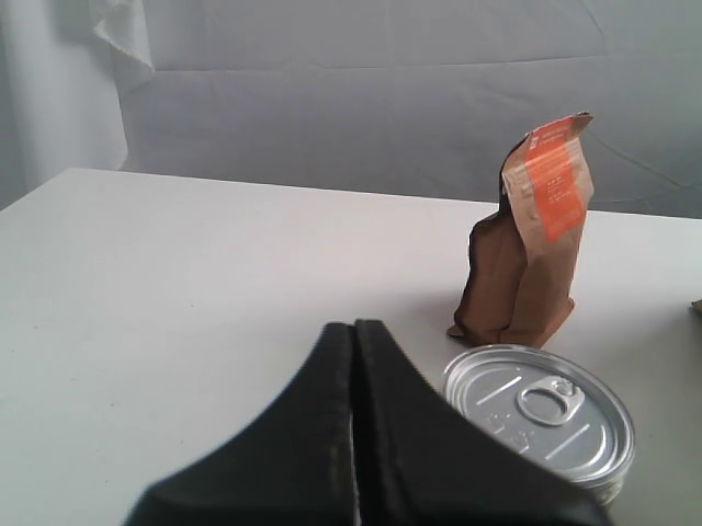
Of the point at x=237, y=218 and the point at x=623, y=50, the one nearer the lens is the point at x=237, y=218.
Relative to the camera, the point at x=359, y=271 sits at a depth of five hundred fourteen millimetres.
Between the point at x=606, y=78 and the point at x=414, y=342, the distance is six hundred five millimetres.
